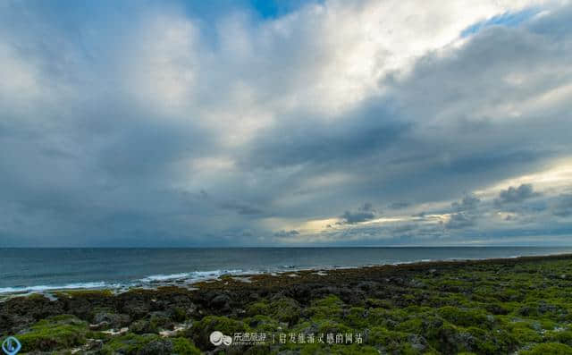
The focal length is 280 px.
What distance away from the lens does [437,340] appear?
42.1ft

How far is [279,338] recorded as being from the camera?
1340 centimetres

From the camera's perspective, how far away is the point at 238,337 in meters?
13.7

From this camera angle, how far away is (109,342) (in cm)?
1368

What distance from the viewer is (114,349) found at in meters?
12.4

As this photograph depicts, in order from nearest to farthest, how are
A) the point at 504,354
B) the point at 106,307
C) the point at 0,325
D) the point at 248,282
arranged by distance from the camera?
the point at 504,354 → the point at 0,325 → the point at 106,307 → the point at 248,282

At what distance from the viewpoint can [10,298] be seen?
30328 millimetres

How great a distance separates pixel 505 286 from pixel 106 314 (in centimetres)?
3509

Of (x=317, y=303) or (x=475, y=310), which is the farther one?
(x=317, y=303)

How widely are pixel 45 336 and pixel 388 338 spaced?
16.3m

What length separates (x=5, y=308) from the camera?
2433 centimetres

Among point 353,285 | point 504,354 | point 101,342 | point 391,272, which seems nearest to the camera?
point 504,354

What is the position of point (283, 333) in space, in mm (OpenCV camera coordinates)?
(-110, 7695, 13859)

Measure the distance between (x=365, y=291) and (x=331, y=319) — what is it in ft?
43.5

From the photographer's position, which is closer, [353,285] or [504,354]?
[504,354]

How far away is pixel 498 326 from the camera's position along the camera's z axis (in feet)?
45.7

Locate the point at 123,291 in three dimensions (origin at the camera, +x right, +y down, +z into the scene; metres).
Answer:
(-20.59, 14.40, 35.75)

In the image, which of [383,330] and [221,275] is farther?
[221,275]

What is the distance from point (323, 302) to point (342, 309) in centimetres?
469

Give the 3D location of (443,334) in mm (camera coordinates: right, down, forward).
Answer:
(7236, 7215, 12922)

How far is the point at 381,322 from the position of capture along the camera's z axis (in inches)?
603

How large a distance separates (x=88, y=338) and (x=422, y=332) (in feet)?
55.6

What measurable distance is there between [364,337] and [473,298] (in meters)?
14.7
